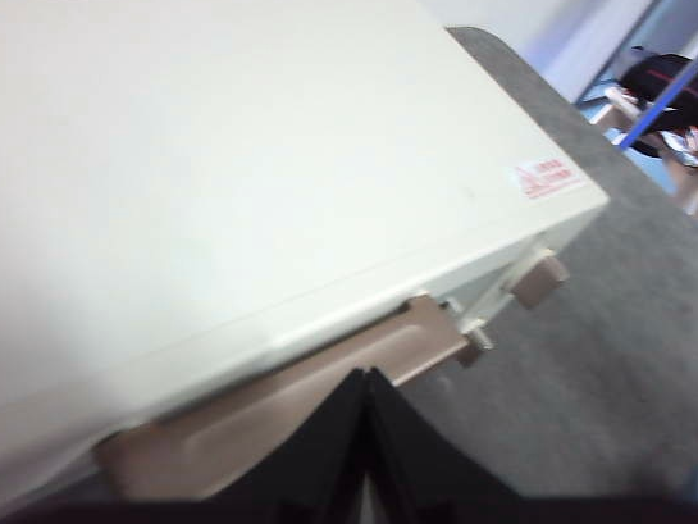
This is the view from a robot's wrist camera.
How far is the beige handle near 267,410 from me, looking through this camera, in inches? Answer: 7.2
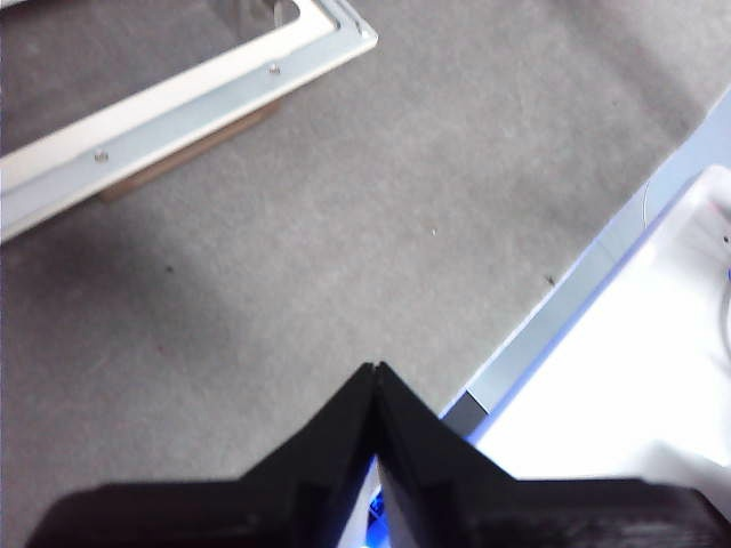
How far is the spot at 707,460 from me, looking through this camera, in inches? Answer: 15.5
